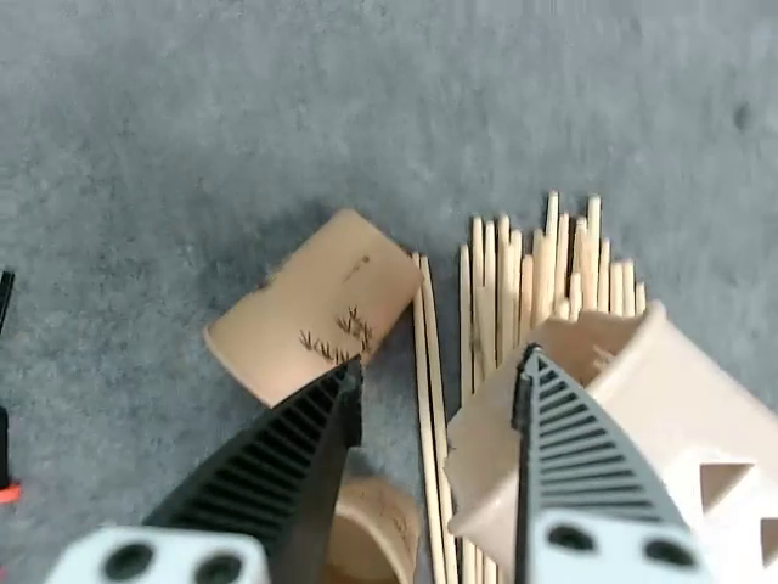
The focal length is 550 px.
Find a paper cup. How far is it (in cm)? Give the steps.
Location: (309, 304)
Opposite edges: (242, 384), (399, 246)
Size in the image = sqrt((399 - 242)^2 + (384 - 246)^2) = 209 px
True size ≈ 8.8 cm
Distance = focal length * true size / size in the image = 550 * 8.8 / 209 = 23.2 cm
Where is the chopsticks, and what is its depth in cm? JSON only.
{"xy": [523, 269], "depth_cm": 27.3}
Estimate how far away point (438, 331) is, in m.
0.282
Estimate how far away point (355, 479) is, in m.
0.279
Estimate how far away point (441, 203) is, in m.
0.289
